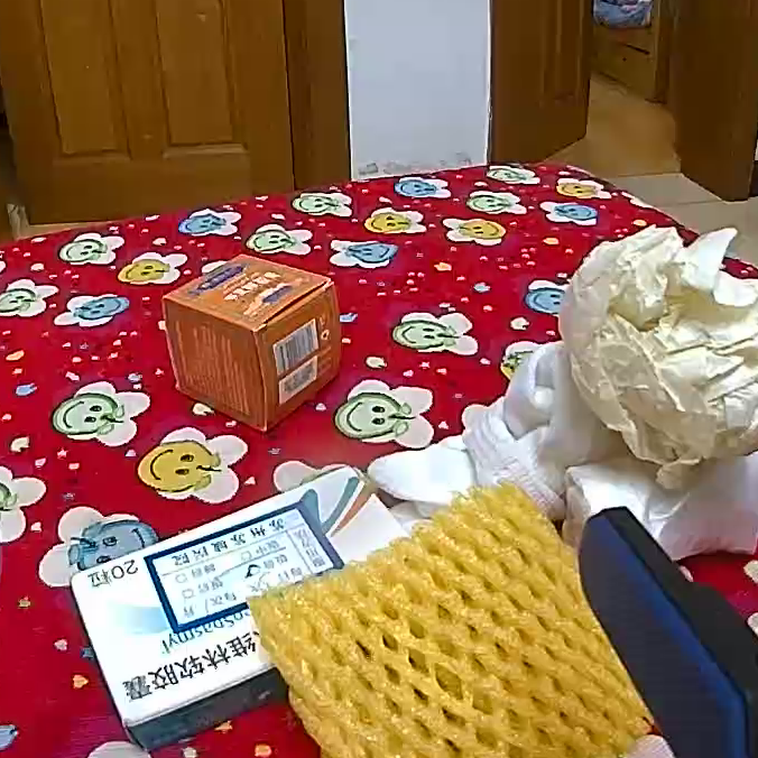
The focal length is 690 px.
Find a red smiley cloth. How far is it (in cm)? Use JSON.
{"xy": [57, 324], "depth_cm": 32.7}
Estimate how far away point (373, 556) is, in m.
0.154
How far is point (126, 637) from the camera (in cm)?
15.3
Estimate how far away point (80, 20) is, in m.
1.619
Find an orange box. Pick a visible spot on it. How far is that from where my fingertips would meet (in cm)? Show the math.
Where the fingertips would meet: pixel (293, 491), depth ≈ 13.1 cm
Orange box: pixel (257, 330), depth ≈ 22.8 cm
Forward = object depth − fingertip depth = 22.8 − 13.1 = 9.7 cm
Right of the fingertips ≈ -1.2 cm
Down from the fingertips ≈ -2.8 cm
Total distance = √(forward² + right² + down²) = √(9.7² + (-1.2)² + (-2.8)²) = 10.2 cm
